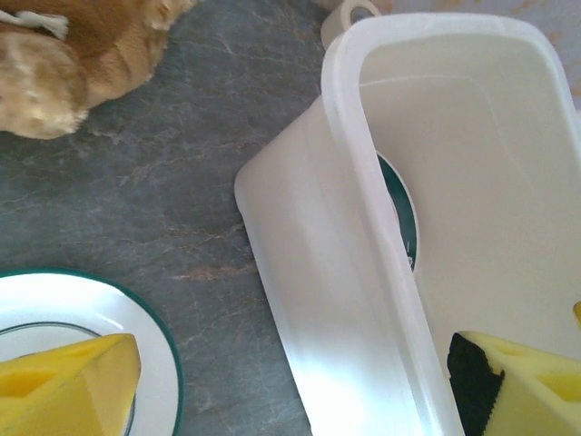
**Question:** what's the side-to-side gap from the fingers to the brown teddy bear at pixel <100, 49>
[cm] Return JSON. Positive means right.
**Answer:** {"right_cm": -10.6}

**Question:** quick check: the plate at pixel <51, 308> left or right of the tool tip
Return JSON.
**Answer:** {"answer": "left"}

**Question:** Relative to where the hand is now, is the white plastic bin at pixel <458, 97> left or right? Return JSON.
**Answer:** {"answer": "right"}

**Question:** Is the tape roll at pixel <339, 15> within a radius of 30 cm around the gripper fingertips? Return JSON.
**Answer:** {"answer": false}

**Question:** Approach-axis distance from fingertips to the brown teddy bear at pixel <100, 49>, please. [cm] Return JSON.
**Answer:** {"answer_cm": 14.6}

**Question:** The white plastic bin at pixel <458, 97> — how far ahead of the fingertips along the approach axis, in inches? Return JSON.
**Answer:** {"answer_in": 9.9}

